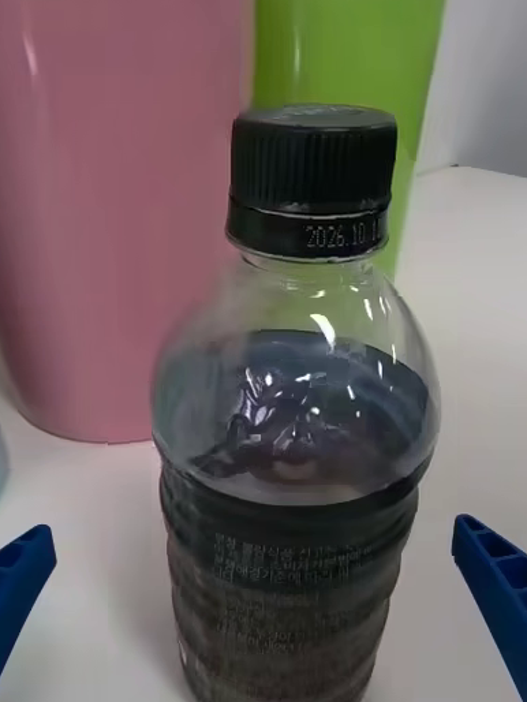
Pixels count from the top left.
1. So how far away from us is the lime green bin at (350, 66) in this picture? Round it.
0.29 m or so.
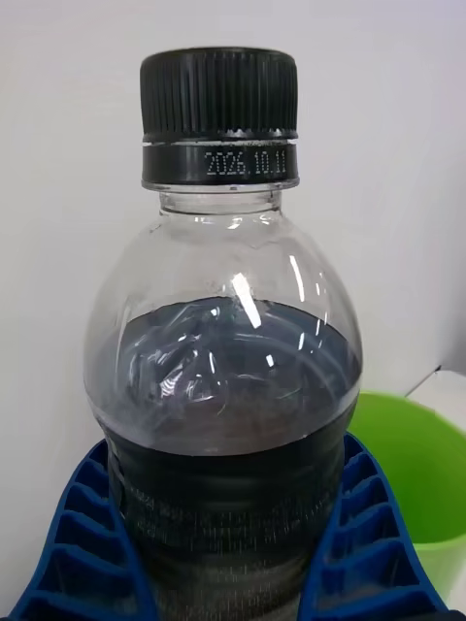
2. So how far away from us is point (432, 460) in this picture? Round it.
0.36 m or so.
